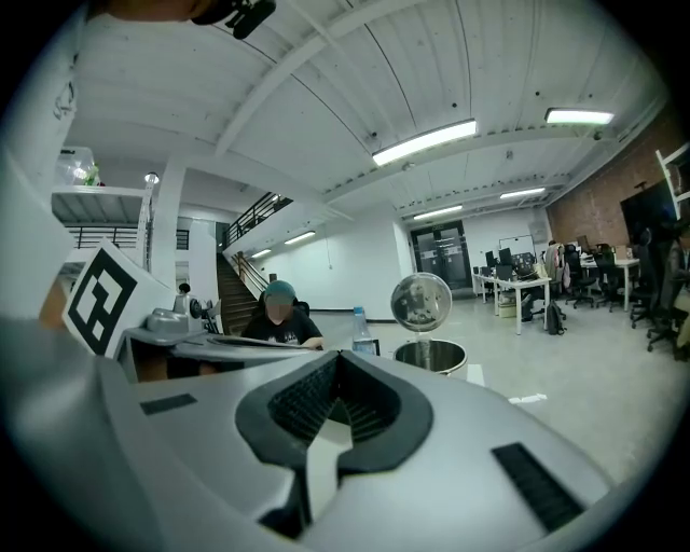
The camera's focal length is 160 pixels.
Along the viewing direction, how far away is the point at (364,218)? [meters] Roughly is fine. The range from the camera to the point at (364,218) is 3.9 m.
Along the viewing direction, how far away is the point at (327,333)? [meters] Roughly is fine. The range from the camera to the point at (327,333) is 3.3 m.
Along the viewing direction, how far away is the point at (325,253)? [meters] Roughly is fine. The range from the camera to the point at (325,253) is 4.6 m.
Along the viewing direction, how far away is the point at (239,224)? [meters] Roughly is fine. The range from the camera to the point at (239,224) is 5.6 m.
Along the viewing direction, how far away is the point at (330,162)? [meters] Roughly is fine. The range from the camera to the point at (330,162) is 2.1 m.
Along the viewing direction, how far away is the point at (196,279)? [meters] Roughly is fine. The range from the camera to the point at (196,279) is 2.6 m.
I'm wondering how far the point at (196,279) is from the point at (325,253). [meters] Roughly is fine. A string stretched from the point at (325,253) to the point at (196,279) would measure 3.2 m.
